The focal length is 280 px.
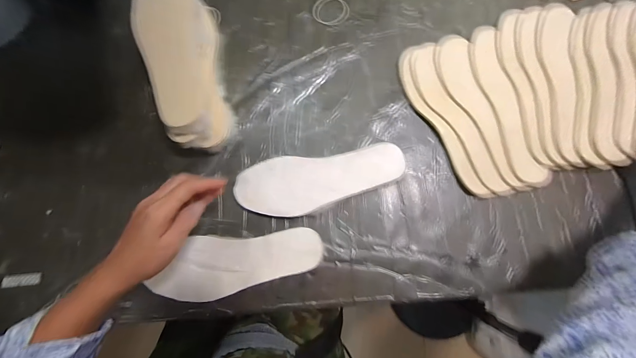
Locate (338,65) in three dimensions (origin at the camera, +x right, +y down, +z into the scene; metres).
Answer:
(0.033, -0.188, 0.464)

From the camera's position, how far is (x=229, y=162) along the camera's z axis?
44.6 cm

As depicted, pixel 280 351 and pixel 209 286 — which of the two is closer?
pixel 209 286

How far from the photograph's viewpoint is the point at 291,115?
45.4 centimetres

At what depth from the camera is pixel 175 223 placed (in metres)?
0.29

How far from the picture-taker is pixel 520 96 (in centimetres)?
42.8

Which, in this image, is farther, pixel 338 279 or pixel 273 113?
pixel 273 113

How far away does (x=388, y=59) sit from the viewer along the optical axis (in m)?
0.46

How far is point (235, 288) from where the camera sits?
396 mm

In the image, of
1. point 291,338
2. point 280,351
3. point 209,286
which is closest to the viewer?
point 209,286

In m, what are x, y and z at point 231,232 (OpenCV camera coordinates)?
(-0.131, 0.081, 0.427)

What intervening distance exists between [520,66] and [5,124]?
0.81 metres

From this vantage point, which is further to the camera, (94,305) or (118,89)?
(118,89)

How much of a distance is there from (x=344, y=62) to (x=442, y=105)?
173 millimetres

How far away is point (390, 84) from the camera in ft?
1.49

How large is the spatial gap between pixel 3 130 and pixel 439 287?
0.71 m

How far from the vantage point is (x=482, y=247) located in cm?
41.2

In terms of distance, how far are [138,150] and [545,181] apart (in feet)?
2.07

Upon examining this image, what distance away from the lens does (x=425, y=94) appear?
44.1cm

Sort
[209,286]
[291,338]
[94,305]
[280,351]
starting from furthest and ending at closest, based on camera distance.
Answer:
[291,338], [280,351], [209,286], [94,305]

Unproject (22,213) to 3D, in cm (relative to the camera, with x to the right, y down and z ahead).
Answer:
(-46.3, 5.4, 43.8)

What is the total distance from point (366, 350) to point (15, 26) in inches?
52.29

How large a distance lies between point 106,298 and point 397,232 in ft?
1.17
